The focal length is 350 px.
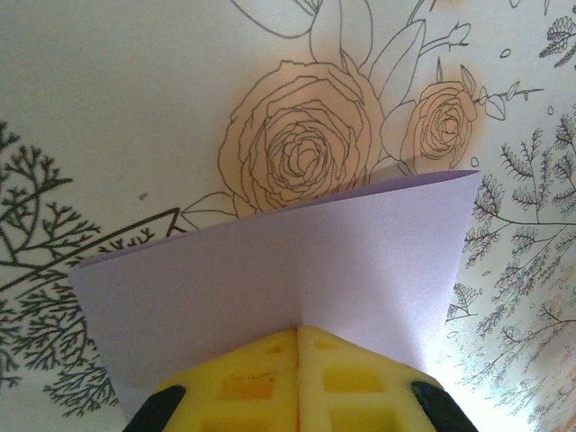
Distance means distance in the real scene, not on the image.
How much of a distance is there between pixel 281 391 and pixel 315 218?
0.119 feet

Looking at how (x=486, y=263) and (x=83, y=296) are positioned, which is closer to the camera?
(x=83, y=296)

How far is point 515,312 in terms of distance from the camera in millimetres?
160

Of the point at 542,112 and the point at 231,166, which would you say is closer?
the point at 231,166

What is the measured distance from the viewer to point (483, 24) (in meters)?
0.09

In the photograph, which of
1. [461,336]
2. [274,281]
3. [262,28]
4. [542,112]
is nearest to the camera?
[262,28]

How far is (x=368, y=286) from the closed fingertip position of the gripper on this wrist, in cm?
2.5

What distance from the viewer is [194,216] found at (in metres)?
0.07

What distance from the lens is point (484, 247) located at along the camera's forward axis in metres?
0.12

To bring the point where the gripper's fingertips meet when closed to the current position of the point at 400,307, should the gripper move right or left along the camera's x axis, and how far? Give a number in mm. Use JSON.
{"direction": "right", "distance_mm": 32}

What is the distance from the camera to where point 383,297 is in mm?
103

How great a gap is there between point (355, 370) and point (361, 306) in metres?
0.03

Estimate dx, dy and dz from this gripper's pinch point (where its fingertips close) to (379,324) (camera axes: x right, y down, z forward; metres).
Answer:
(0.025, -0.001, 0.013)

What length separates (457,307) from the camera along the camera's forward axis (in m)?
0.13

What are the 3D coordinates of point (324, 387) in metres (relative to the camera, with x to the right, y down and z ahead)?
(0.006, 0.033, 0.067)

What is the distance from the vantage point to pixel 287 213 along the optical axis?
0.08 meters

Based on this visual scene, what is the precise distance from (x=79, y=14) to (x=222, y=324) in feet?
0.20

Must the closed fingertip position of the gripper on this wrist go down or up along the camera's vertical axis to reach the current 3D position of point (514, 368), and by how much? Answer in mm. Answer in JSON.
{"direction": "down", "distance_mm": 47}

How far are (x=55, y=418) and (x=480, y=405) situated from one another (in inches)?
7.59

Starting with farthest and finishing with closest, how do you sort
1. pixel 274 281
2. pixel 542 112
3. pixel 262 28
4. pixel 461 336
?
1. pixel 461 336
2. pixel 542 112
3. pixel 274 281
4. pixel 262 28

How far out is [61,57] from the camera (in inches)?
1.93

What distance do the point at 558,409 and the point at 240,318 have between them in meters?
0.31

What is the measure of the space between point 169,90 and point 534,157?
0.12 m

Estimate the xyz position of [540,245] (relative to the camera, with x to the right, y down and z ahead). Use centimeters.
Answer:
(10.6, 1.2, 14.8)

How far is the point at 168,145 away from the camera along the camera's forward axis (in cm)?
6.0

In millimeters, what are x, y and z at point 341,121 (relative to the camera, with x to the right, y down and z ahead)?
(11, -21, 76)

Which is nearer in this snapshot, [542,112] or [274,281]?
[274,281]
